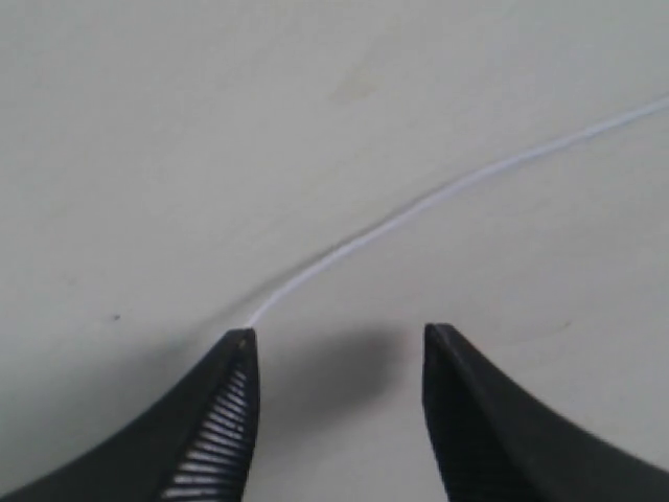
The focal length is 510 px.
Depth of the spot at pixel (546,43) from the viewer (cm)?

Roughly 10.6 centimeters

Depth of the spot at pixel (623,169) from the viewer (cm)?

Roughly 11.2 centimeters

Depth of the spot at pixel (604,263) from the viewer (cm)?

Roughly 11.9 centimeters

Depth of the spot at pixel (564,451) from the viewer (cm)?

Roughly 6.8 centimeters

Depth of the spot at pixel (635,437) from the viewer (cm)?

Roughly 13.2 centimeters

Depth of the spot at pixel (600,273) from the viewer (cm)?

Roughly 12.0 centimeters

